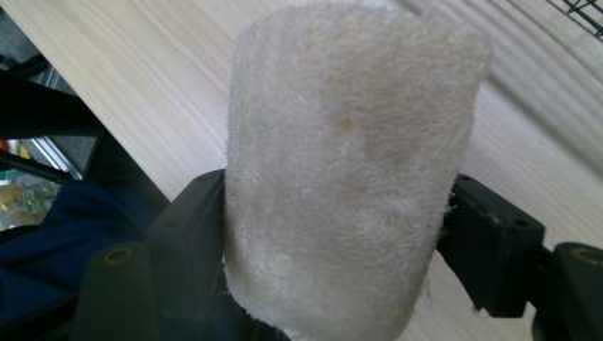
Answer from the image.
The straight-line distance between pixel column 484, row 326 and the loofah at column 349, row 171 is 14.2 cm.
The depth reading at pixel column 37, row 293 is 25.6 cm.
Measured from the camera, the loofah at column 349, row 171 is 6.2 cm away.
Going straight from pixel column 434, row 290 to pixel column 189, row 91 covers 17.5 cm.
